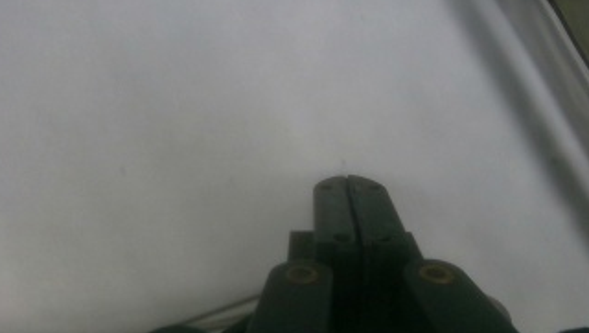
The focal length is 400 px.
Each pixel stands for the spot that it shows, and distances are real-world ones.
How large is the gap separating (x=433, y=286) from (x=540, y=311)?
2.38 inches

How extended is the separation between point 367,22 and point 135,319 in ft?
0.349

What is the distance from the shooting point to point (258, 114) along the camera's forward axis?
0.113 m

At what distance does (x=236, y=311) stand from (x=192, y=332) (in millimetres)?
53

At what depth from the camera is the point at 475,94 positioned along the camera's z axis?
0.355 feet

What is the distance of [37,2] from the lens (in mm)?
121

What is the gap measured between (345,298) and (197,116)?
0.067m

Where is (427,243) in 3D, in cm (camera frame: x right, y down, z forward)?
(3.7, 2.1, 10.7)

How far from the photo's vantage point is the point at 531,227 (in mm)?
105

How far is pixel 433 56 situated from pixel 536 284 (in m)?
0.068

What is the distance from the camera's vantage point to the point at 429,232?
10.7 centimetres

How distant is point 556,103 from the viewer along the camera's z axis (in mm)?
106

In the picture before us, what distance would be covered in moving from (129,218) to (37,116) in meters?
0.040

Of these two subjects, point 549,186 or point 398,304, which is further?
point 549,186

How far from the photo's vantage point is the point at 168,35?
0.117m

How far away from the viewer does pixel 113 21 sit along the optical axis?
0.389ft

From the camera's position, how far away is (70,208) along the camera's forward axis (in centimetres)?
11.7

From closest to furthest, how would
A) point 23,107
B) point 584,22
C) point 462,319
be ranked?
point 462,319 < point 584,22 < point 23,107

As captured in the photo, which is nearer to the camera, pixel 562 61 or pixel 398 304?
pixel 398 304

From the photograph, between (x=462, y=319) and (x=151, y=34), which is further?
(x=151, y=34)

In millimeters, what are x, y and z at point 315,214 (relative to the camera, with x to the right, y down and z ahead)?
(5, 10, 84)

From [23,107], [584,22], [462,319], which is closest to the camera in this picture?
[462,319]

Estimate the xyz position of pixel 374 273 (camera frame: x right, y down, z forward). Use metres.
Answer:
(0.015, 0.020, 0.075)
